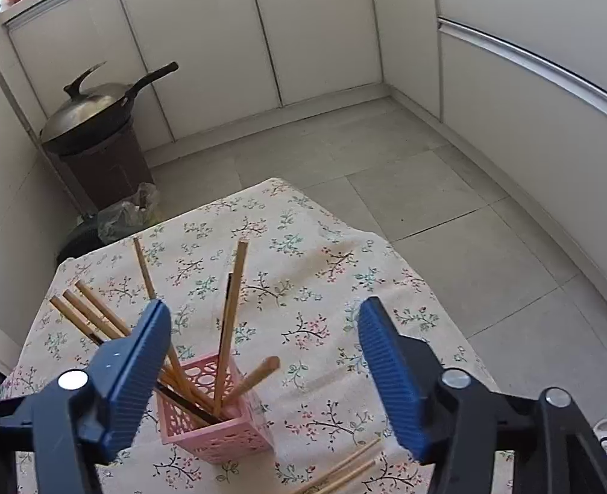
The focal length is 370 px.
Of the surface at (155, 465) and the surface at (23, 199), which lies nearer to the camera?
Answer: the surface at (155, 465)
How far is the surface at (496, 483) away from the surface at (155, 465), in cm?
Answer: about 34.4 cm
Judging from the image, how far is the surface at (271, 23) from the surface at (152, 152), in cm?
Answer: about 61.4 cm
How far away from the viewer does the surface at (496, 483) sit, in cm?
Answer: about 26.4 cm
Does the surface at (327, 31) sit beyond the 50 cm mark from the camera?
Answer: yes
How much is the distance from the surface at (23, 199) to the surface at (327, 31), in cm?
Answer: about 108.7 cm
